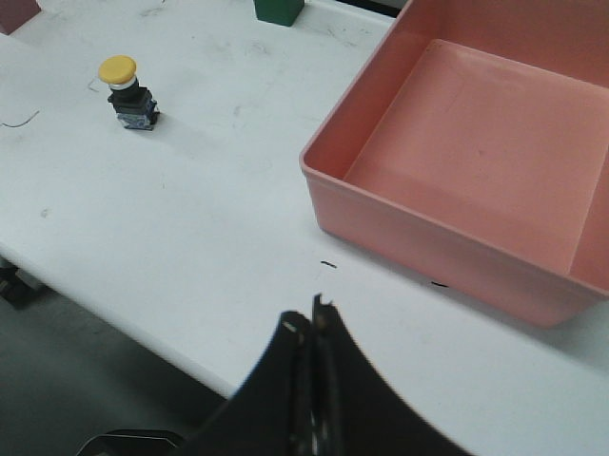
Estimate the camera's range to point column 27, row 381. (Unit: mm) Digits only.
1117
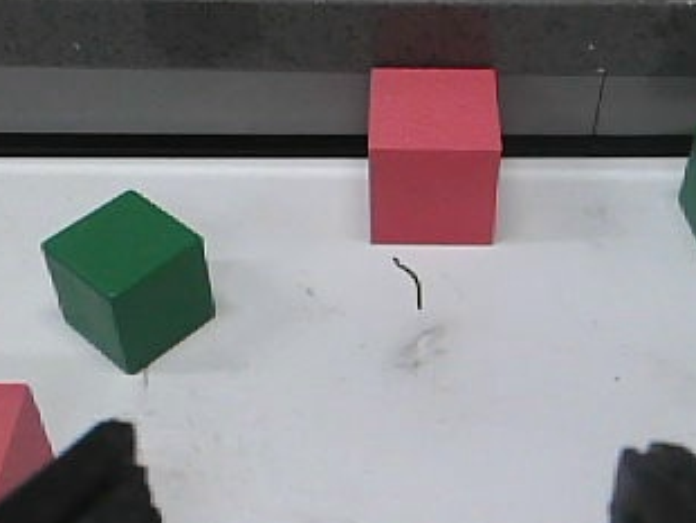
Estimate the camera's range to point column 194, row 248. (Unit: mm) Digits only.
463
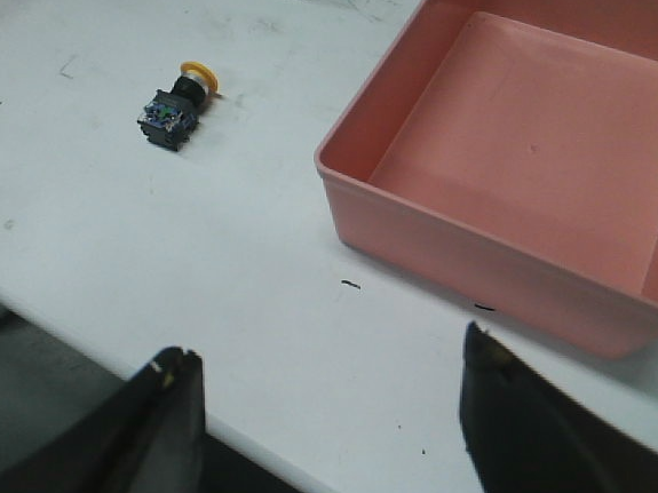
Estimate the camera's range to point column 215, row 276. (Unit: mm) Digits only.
434
